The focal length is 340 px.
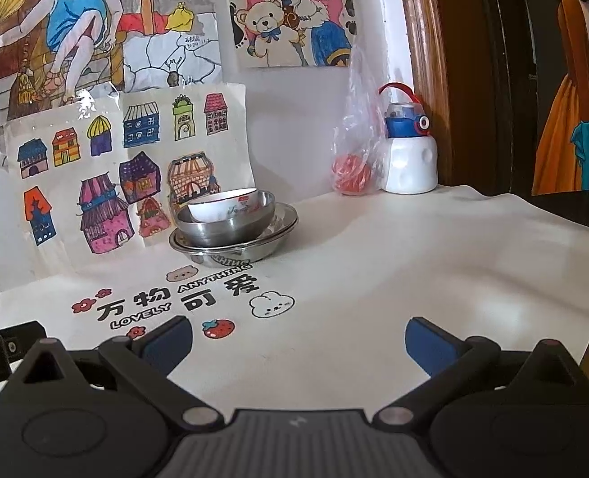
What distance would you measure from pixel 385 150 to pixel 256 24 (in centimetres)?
30.7

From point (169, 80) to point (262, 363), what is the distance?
41.2cm

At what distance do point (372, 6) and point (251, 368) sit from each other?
706mm

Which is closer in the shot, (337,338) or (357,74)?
(337,338)

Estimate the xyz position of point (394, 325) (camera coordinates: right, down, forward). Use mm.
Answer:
(79, 69, 252)

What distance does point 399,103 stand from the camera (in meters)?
0.530

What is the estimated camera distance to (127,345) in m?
0.085

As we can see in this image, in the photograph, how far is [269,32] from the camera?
1.588ft

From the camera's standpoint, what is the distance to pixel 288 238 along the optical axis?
1.449ft

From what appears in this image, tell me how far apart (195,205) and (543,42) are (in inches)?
36.39

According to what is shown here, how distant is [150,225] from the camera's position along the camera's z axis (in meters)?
0.471

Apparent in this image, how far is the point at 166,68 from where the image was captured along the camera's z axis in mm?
421

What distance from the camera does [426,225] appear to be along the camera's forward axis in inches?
16.72

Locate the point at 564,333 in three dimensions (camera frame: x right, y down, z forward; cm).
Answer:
(20.5, 7.3, 18.4)

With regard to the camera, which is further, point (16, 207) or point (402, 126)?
point (402, 126)

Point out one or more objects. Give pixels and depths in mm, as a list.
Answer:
- blue lid (402, 127): 520 mm
- white tablecloth (385, 268): 338 mm

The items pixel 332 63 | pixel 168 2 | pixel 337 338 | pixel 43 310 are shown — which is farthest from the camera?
pixel 332 63

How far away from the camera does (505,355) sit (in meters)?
0.077
